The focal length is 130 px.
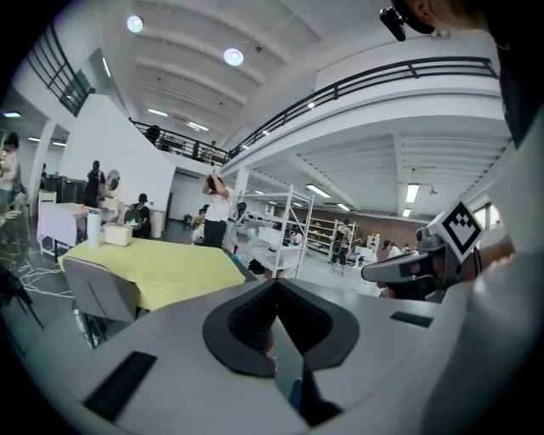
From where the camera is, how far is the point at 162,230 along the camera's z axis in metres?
3.091

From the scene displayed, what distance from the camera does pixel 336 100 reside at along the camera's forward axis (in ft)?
4.130

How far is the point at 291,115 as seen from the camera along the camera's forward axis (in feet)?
8.403

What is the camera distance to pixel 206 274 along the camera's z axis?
0.701 m

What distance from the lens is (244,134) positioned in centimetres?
700.4

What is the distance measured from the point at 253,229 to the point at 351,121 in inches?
98.15

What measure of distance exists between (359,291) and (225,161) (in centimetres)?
698.9

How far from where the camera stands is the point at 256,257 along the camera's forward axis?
2353mm

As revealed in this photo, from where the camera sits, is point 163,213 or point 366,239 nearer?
point 163,213

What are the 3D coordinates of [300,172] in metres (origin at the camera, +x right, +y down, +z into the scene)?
(0.765, -1.243, 3.627)

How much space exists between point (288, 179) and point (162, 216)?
4180 millimetres

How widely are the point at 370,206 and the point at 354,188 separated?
94.04 inches

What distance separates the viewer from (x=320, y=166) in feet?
9.930

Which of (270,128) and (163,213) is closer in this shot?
(163,213)

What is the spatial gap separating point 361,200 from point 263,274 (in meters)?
4.873

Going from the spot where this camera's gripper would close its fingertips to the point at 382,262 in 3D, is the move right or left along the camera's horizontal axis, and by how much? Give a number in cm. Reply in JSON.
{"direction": "right", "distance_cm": 14.9}

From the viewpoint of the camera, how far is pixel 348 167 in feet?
8.612

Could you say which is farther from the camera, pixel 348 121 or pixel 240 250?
pixel 240 250

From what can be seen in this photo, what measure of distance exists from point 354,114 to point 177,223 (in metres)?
6.718

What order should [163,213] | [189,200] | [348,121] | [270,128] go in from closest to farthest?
1. [348,121]
2. [163,213]
3. [270,128]
4. [189,200]

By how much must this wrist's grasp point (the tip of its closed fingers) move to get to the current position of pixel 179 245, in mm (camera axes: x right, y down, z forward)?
(-893, 236, 918)

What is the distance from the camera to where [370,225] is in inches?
209.80

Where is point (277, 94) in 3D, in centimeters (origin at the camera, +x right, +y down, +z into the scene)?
(10.1, -387.8, 326.2)

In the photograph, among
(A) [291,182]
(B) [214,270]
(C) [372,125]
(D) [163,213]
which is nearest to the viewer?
(B) [214,270]

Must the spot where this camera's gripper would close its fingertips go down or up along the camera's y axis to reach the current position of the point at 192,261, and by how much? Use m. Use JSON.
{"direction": "down", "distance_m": 0.290}

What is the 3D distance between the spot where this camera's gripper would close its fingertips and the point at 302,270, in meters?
4.118

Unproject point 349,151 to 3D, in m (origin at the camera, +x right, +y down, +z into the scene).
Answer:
(1.405, -1.171, 2.058)
